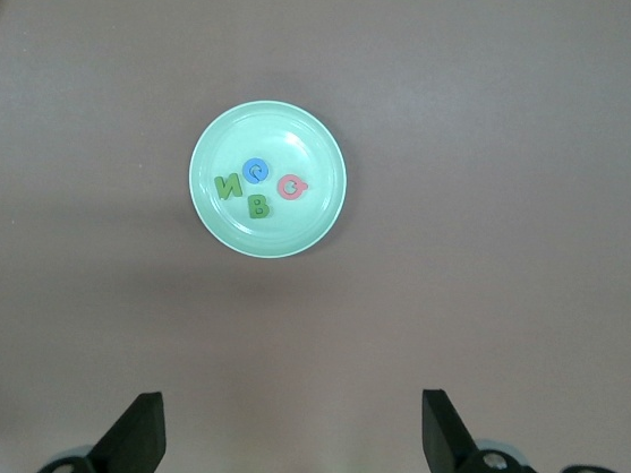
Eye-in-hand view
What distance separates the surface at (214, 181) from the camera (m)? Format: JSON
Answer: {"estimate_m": 0.575}
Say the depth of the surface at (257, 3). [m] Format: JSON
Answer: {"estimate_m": 0.539}
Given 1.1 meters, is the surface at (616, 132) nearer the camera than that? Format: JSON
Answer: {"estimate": true}
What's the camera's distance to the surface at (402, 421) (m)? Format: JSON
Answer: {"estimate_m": 0.640}
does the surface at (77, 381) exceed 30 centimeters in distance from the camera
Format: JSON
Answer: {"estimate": true}
